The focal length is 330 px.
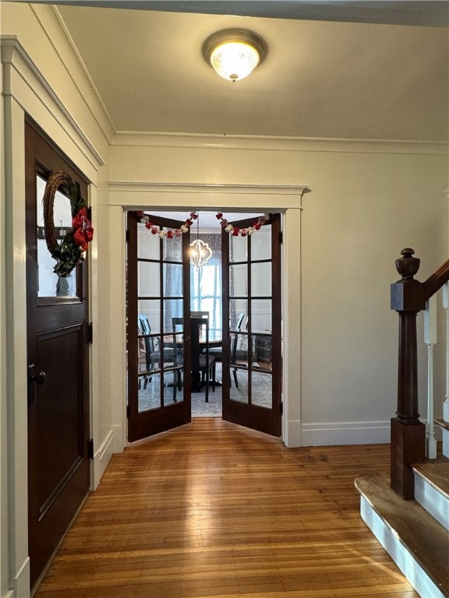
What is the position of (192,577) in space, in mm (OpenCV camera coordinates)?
(-153, 1318, 1564)

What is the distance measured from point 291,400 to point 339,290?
42.5 inches

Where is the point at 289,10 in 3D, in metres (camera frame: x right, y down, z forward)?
(0.18, -0.82, 0.94)

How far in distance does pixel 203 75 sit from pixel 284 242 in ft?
4.72

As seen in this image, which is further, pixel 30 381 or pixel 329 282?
pixel 329 282

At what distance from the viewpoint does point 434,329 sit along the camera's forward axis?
1858 millimetres

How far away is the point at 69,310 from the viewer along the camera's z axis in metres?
1.90

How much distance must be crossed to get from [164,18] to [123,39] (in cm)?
28

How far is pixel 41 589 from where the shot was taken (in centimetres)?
150

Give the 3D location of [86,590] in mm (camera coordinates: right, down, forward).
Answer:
(-623, 1321, 1497)

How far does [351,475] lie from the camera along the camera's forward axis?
247 centimetres

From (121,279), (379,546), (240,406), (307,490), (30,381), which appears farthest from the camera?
(240,406)

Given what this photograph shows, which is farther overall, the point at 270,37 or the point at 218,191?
the point at 218,191

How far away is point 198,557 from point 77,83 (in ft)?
8.98

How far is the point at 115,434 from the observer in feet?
9.26

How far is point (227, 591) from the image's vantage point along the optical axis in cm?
149

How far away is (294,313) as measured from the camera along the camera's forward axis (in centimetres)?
294

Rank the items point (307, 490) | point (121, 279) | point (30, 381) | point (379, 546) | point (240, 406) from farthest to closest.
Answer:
point (240, 406) > point (121, 279) > point (307, 490) > point (379, 546) > point (30, 381)

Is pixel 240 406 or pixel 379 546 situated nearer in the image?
pixel 379 546

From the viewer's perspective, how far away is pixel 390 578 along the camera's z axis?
155 cm

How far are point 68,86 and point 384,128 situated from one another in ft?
7.87

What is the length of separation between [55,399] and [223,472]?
1408mm

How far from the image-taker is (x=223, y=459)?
2705 millimetres
